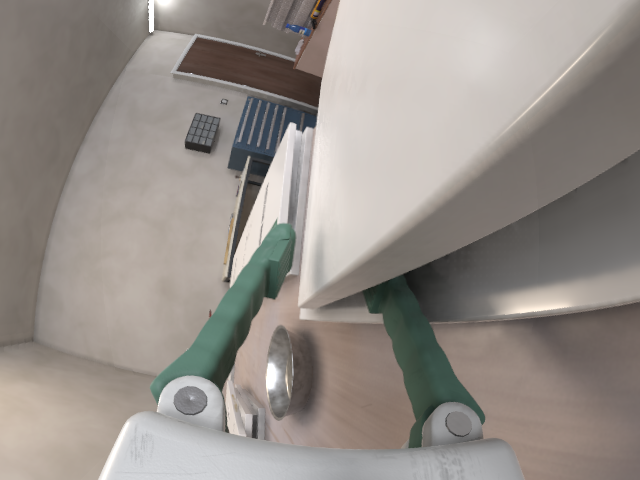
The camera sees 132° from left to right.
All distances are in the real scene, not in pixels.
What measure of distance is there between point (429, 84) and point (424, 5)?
0.065 ft

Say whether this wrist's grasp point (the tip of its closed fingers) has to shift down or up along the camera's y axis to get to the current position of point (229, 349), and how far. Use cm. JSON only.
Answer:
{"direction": "down", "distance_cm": 2.9}

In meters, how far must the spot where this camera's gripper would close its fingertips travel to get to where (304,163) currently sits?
0.465

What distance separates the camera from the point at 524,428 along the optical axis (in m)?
0.103

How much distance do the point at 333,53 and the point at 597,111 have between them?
0.901ft

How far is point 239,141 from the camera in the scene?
7.985ft

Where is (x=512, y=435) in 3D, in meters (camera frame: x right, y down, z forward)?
(0.114, 0.115, 0.108)

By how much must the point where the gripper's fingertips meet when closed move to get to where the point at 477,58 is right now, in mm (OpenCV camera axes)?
(14, -31, -152)

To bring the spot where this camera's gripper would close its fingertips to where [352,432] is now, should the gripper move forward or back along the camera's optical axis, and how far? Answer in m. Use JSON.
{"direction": "forward", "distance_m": 0.080}

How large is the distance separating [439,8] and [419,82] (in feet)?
0.047

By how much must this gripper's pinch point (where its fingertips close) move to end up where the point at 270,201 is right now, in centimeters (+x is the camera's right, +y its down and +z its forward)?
(-12.6, -10.4, 49.6)

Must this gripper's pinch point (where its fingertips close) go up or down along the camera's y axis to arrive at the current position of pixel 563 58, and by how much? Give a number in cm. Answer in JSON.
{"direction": "up", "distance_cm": 2.4}

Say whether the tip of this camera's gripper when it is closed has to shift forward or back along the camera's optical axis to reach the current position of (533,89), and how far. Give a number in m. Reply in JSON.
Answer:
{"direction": "back", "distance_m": 0.160}

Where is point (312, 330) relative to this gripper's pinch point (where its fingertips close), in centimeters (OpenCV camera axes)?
(-1.6, 13.1, 24.1)

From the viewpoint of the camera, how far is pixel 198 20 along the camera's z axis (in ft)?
9.134

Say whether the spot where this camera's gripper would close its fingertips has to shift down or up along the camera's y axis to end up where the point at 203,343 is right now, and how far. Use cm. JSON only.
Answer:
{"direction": "down", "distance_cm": 2.4}

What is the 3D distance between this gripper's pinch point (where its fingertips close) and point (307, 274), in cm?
4.2

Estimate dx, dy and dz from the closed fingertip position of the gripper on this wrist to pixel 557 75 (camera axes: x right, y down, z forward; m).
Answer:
(0.014, -0.023, -0.163)

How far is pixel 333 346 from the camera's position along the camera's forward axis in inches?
13.52

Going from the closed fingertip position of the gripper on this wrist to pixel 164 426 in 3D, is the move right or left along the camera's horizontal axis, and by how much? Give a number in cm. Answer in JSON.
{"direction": "left", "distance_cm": 3.7}
